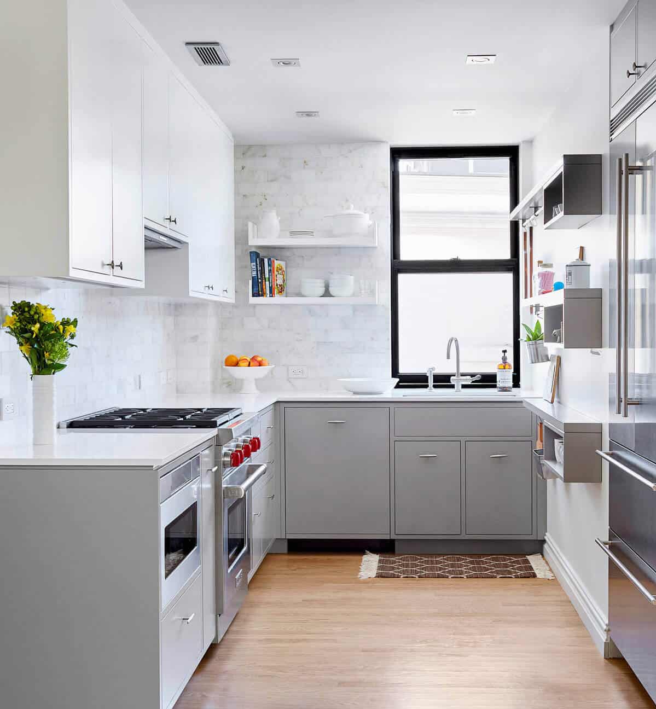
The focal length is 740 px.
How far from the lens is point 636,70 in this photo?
2592 mm

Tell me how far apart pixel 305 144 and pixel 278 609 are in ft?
9.69

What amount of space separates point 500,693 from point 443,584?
120 centimetres

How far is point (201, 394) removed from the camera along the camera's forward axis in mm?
4711

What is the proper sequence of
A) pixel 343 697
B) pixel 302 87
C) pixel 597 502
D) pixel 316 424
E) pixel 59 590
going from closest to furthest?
pixel 59 590
pixel 343 697
pixel 597 502
pixel 302 87
pixel 316 424

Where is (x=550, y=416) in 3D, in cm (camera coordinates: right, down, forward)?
(100, 28, 333)

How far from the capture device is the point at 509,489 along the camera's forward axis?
14.1 feet

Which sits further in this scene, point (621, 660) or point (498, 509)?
point (498, 509)

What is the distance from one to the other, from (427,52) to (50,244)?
6.20 feet

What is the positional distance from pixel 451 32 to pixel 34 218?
1834 mm

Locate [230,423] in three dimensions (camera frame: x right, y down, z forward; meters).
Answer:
(-0.42, 0.30, 3.23)

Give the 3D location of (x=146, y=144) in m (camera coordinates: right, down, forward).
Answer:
(-0.74, -0.86, 3.05)

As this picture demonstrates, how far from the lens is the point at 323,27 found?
118 inches

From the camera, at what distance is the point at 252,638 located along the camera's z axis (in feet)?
10.4

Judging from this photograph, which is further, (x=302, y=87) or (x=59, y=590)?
(x=302, y=87)

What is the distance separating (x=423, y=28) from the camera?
9.85 ft

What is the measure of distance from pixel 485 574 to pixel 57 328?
2651 millimetres

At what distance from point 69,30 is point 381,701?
2454 mm

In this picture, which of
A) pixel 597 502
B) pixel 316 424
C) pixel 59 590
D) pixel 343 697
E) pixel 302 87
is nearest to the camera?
pixel 59 590

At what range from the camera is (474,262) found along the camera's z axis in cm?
502

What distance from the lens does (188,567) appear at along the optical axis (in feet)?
8.48

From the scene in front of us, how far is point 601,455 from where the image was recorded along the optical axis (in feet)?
9.40

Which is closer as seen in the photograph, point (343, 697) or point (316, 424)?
point (343, 697)
